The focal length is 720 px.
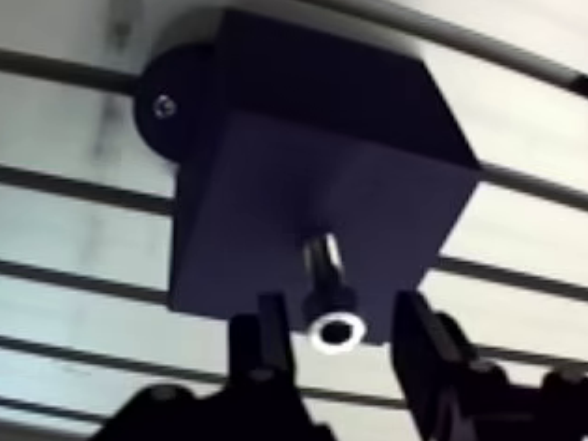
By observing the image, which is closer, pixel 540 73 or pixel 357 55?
pixel 357 55

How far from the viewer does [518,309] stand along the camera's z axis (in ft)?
1.123

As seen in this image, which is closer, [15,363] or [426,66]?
[426,66]

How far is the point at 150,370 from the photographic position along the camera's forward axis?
1.135 feet

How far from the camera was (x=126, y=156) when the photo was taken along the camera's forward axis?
0.264 meters

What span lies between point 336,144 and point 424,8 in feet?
0.269

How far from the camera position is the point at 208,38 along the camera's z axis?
239 mm

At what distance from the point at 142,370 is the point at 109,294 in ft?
0.182

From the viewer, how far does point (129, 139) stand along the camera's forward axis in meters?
0.260

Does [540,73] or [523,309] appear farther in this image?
[523,309]

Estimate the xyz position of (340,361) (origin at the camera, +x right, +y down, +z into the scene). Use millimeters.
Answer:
(24, 70, 353)

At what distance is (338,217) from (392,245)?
0.067ft

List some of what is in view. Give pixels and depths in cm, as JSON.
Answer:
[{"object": "dark block", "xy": [314, 172], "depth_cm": 19.3}, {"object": "bolt", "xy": [336, 326], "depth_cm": 18.2}]

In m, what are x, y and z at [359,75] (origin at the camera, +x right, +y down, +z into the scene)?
(0.021, -0.045, 0.222)

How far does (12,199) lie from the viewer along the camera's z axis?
0.271 meters

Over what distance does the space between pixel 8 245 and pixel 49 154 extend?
0.052 meters

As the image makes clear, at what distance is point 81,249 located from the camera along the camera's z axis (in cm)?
29.1

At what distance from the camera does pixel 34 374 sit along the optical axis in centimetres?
34.0
